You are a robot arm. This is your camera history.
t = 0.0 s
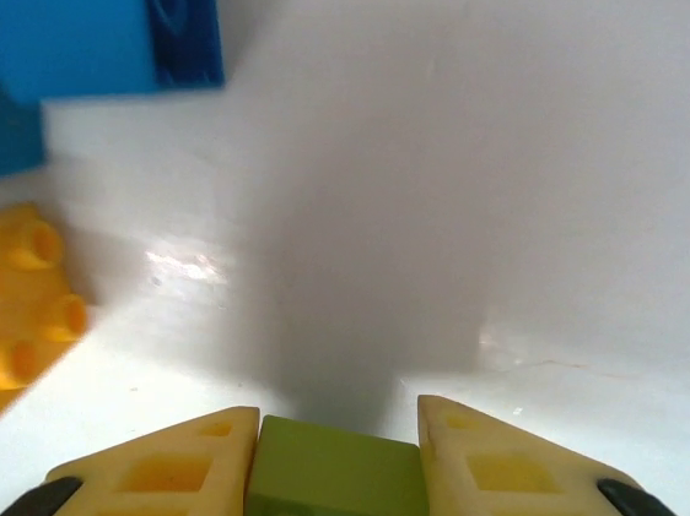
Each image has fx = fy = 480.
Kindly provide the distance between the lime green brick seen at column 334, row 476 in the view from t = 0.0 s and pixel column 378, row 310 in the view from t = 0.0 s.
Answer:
Approx. 3.6 cm.
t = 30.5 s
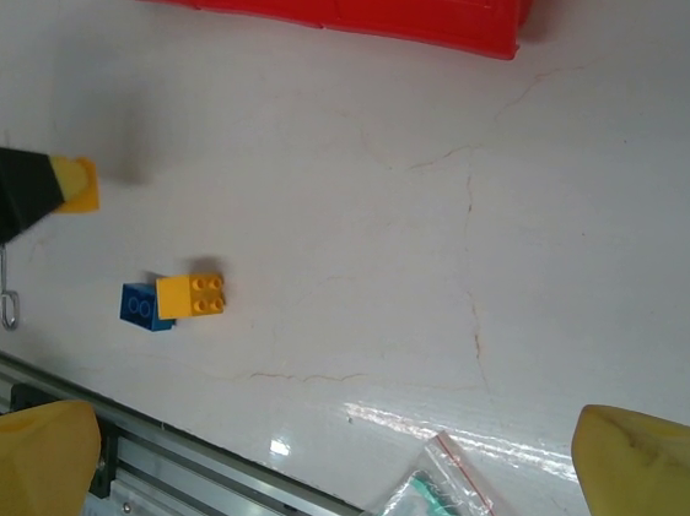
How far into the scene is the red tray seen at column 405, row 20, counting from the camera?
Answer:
Approx. 25.7 cm.
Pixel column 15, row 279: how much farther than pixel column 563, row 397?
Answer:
Approx. 31.8 cm.
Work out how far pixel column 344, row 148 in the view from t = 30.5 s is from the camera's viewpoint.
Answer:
Approx. 31.8 cm.
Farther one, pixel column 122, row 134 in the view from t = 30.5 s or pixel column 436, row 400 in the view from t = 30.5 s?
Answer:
Pixel column 122, row 134 in the view from t = 30.5 s.
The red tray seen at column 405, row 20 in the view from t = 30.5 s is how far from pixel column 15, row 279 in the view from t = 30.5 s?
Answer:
Approx. 55.1 cm.
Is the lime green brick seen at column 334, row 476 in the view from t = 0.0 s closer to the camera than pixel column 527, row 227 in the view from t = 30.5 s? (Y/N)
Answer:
Y.
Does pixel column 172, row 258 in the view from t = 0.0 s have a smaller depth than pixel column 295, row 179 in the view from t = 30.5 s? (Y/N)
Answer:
Y.
